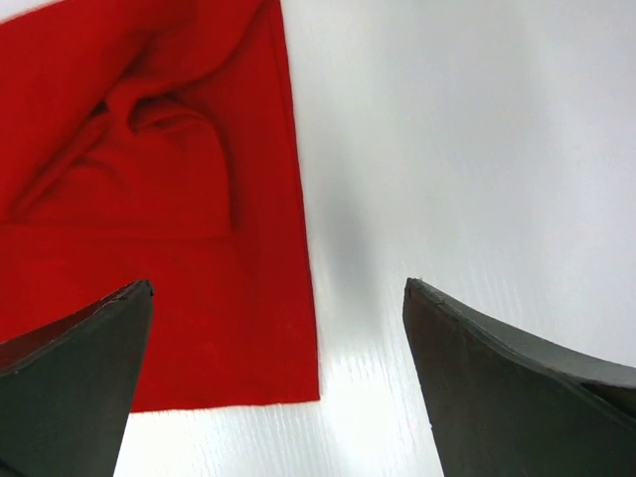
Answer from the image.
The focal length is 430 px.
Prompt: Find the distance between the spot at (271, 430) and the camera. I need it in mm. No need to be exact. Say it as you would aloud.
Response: Two hundred twenty-two millimetres.

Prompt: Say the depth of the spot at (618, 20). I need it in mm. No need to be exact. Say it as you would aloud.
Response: Two hundred forty-four millimetres.

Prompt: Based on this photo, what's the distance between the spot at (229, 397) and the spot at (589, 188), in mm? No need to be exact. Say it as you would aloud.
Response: Two hundred twenty millimetres.

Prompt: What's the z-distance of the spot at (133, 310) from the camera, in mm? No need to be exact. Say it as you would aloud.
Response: One hundred twenty-five millimetres.

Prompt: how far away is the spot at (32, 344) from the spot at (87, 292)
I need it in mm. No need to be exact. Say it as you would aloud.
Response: One hundred forty-six millimetres.

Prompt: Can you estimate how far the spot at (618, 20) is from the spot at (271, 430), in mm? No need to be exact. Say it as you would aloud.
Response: Two hundred eighty-six millimetres.

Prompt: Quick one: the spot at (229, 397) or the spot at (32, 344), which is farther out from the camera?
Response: The spot at (229, 397).

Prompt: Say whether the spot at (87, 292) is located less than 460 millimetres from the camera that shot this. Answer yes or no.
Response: Yes.

